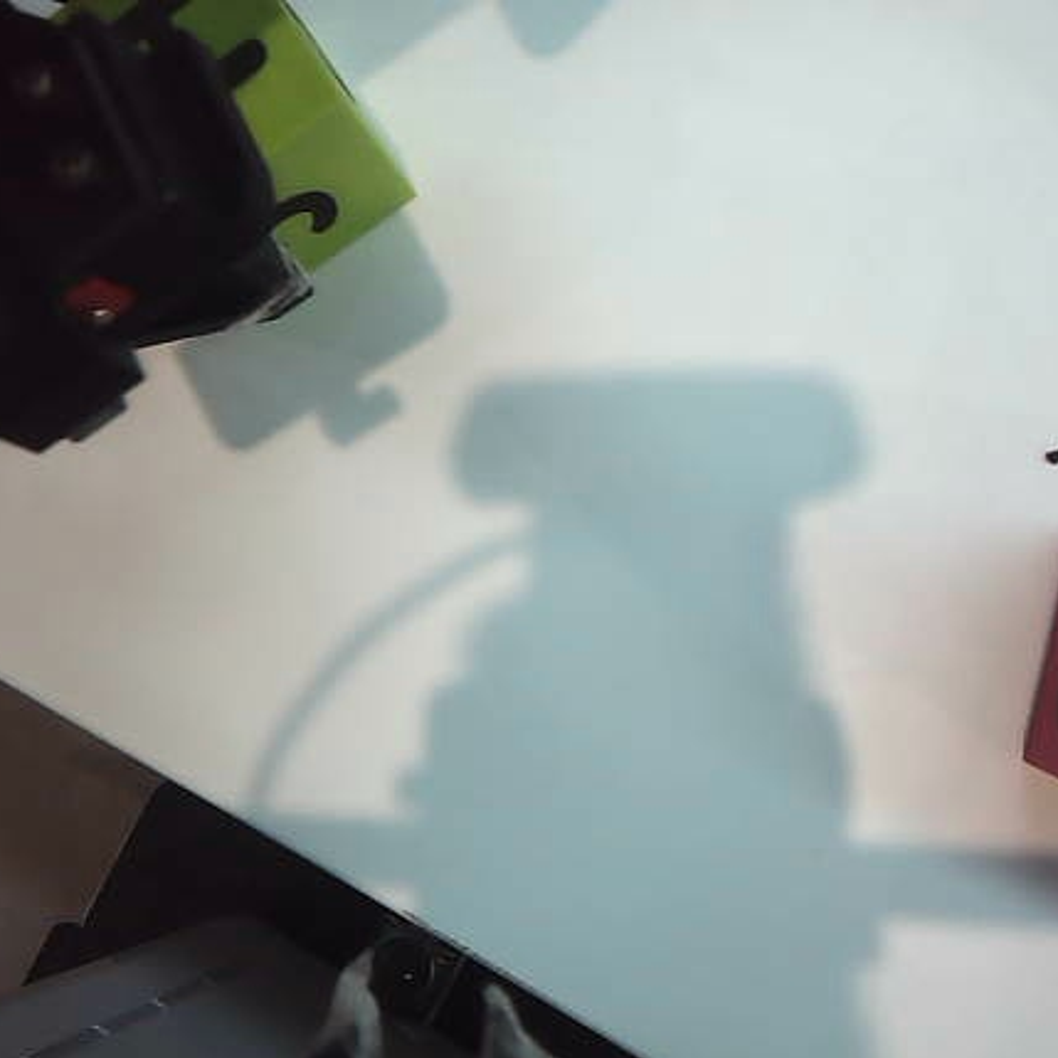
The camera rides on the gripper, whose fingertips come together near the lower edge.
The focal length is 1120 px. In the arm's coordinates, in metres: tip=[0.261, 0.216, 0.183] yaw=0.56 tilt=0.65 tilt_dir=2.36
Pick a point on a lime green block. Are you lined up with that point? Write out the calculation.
Lime green block: at (319, 141)
Where the gripper would land, going straight down: (610, 812)
Offset right in the picture ≈ -0.057 m
Offset up in the picture ≈ 0.136 m
Picture right, in the arm's axes = (cos(yaw), sin(yaw)) = (cos(0.56), sin(0.56)) = (0.847, 0.531)
Picture up, in the arm's axes = (-sin(yaw), cos(yaw)) = (-0.531, 0.847)
Move = offset right × picture right + offset up × picture up = -0.057 × (0.847, 0.531) + 0.136 × (-0.531, 0.847) = (-0.120, 0.085) m
New position = tip + move = (0.261, 0.216) + (-0.120, 0.085) = (0.141, 0.301) m
Distance to move = √((-0.120)² + 0.085²) = 0.147 m
Lined up (within 0.02 m)? 0.147 ≥ 0.02, so no
